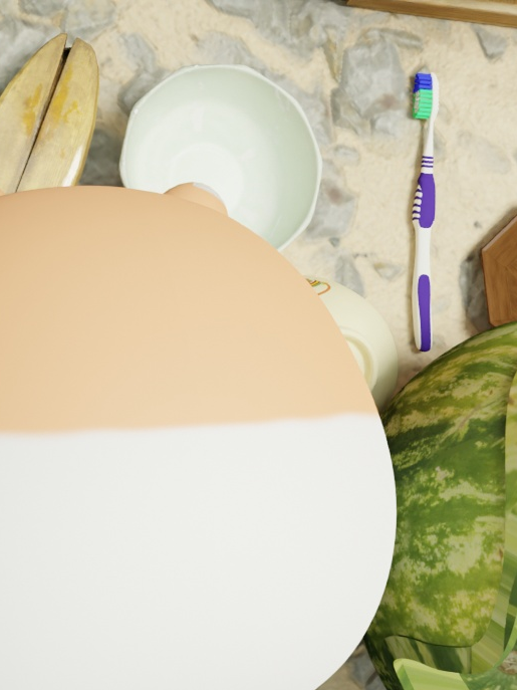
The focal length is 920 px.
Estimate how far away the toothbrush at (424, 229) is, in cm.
61.6
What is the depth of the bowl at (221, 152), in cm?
54.8
